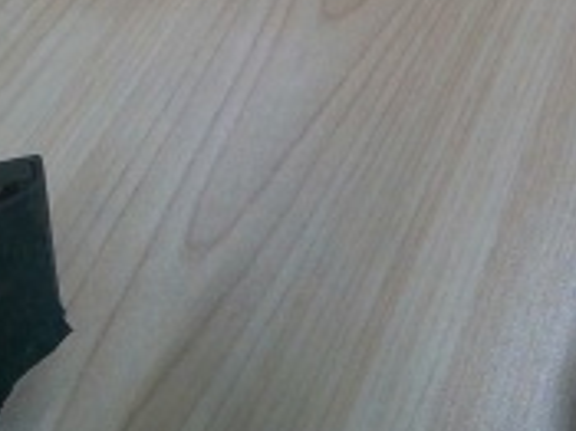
Prompt: Depth difference? the spot at (248, 70) vs. the spot at (439, 337). A rough figure will do.
Response: 3 cm.

Prompt: Report the depth value at the spot at (475, 297). A rough figure will do.
Response: 12 cm.

Prompt: How far is the spot at (475, 205) from where the picture was taken? A rough figure will do.
Response: 12 cm.

Prompt: Taking 6 cm as the threshold, is the spot at (123, 123) beyond it from the camera? Return a boolean.
Response: True

Prompt: What is the distance between the spot at (248, 70) and the spot at (475, 297), measured point to point? A rough figure will do.
Response: 6 cm.

Prompt: For this image, determine the depth of the spot at (449, 67). A rough figure will do.
Response: 14 cm.

